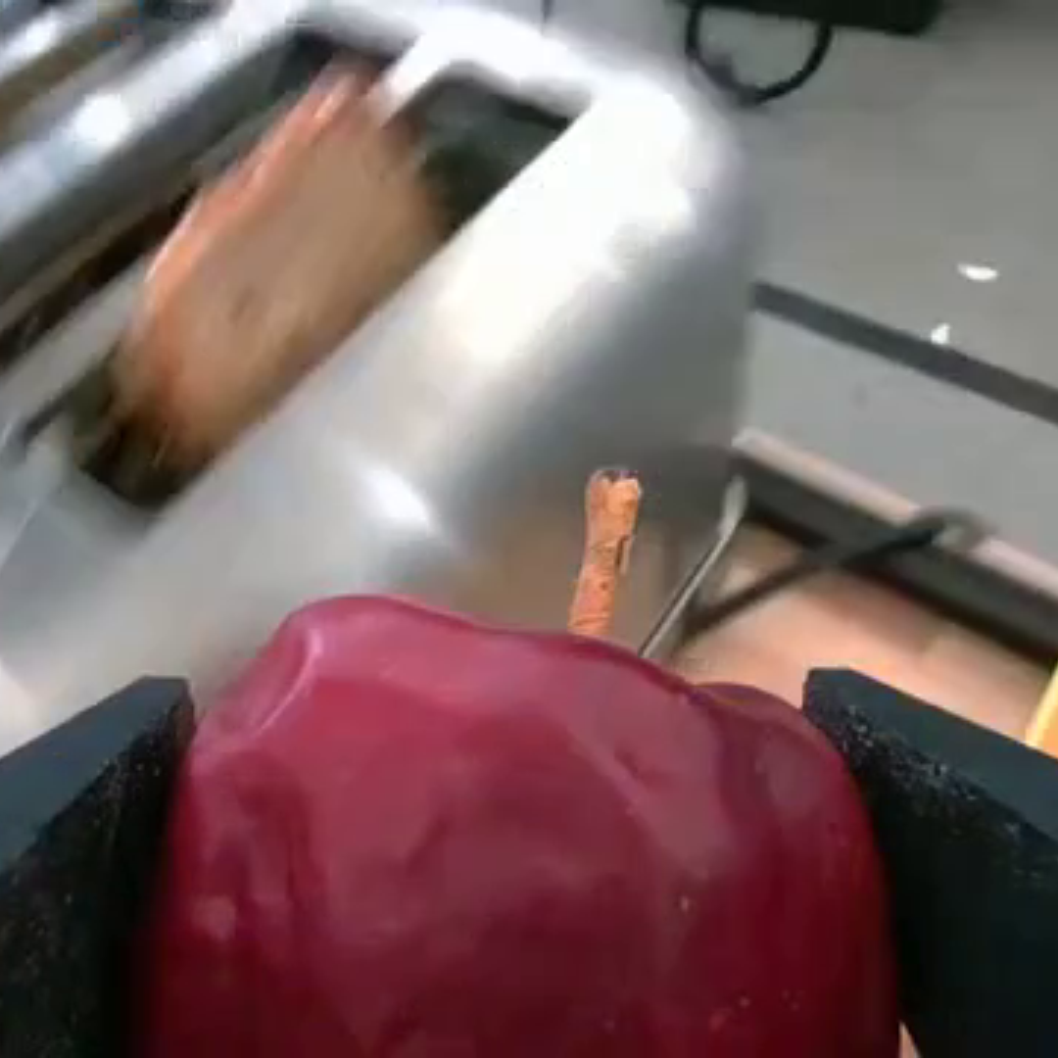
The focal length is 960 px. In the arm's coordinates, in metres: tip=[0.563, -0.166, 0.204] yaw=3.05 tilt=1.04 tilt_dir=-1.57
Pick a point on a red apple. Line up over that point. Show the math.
Red apple: at (515, 824)
Going straight down, the gripper lands at: (512, 697)
Gap right in the image ≈ 0.001 m
Gap up in the image ≈ -0.025 m
Image right, in the arm's axes = (cos(yaw), sin(yaw)) = (cos(3.05), sin(3.05)) = (-0.996, 0.091)
Image up, in the arm's axes = (-sin(yaw), cos(yaw)) = (-0.091, -0.996)
Move = gap right × image right + gap up × image up = 0.001 × (-0.996, 0.091) + (-0.025) × (-0.091, -0.996) = (0.001, 0.025) m
Target = tip + move = (0.563, -0.166) + (0.001, 0.025) = (0.564, -0.141) m
Distance to move = √(0.001² + 0.025²) = 0.025 m
Lined up already (within 0.02 m)? 0.025 ≥ 0.02, so no
